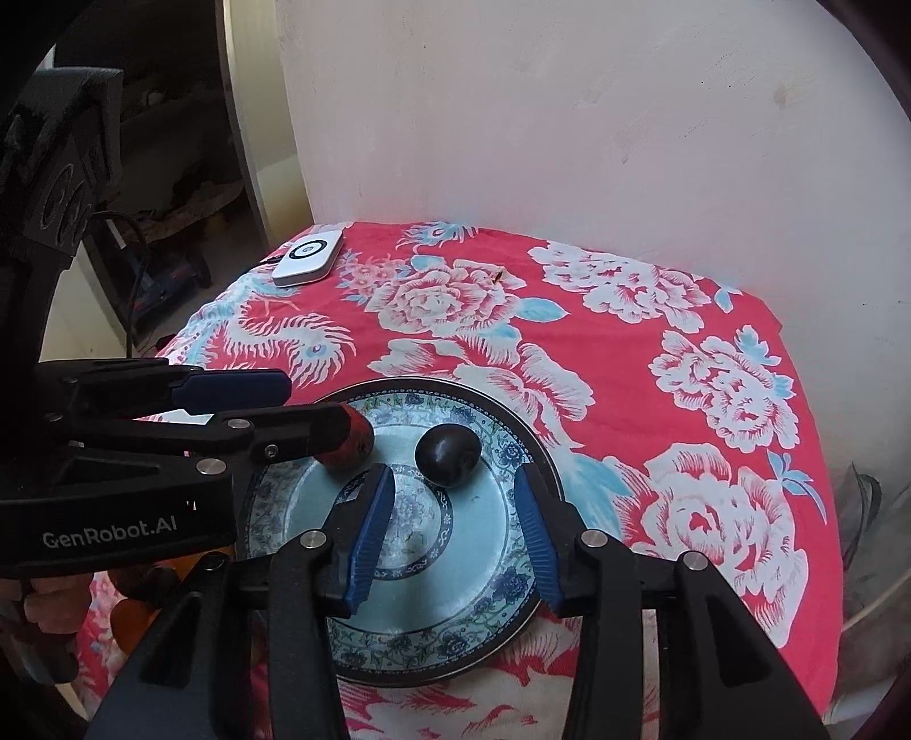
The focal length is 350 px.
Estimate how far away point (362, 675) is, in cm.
8.9
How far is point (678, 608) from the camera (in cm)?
5.2
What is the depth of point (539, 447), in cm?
15.2
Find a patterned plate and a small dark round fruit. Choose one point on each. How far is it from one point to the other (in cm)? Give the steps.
Patterned plate: at (454, 579), depth ≈ 12.5 cm
Small dark round fruit: at (447, 453), depth ≈ 14.4 cm
Gap across the image ≈ 4.9 cm
Depth gap = 14.4 − 12.5 = 1.9 cm
Distance = √(gap across the image² + depth gap²) = √(4.9² + 1.9²) = 5.3 cm
